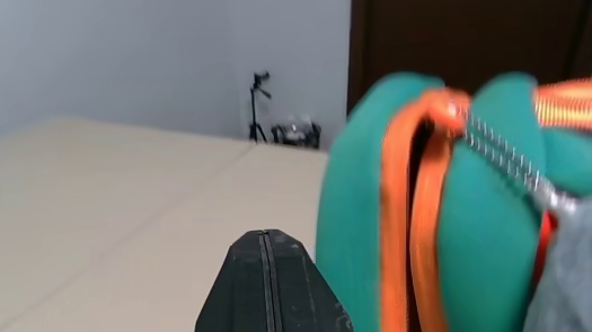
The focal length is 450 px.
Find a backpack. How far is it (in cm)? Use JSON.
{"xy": [431, 243], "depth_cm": 14.6}
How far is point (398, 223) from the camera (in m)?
0.153
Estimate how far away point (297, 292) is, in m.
0.090
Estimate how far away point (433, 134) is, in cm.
15.8
